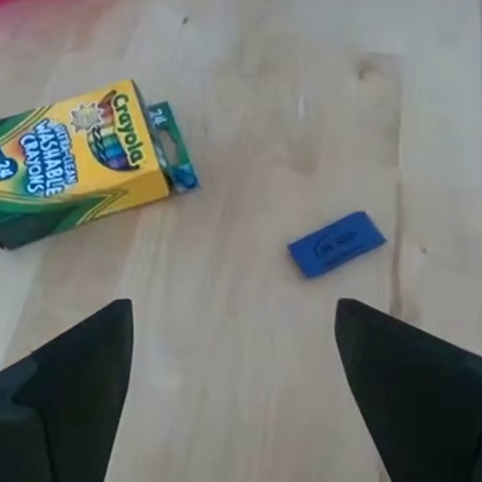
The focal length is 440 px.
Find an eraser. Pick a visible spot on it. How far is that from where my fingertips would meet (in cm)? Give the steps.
Where the fingertips would meet: at (237, 320), depth ≈ 11.0 cm
Eraser: at (338, 244), depth ≈ 22.7 cm
Forward = object depth − fingertip depth = 22.7 − 11.0 = 11.7 cm
Right of the fingertips ≈ 6.3 cm
Down from the fingertips ≈ -1.9 cm
Straight-line distance = √(forward² + right² + down²) = √(11.7² + 6.3² + (-1.9)²) = 13.4 cm
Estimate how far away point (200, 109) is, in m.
0.279
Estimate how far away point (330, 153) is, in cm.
25.7
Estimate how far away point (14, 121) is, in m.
0.252
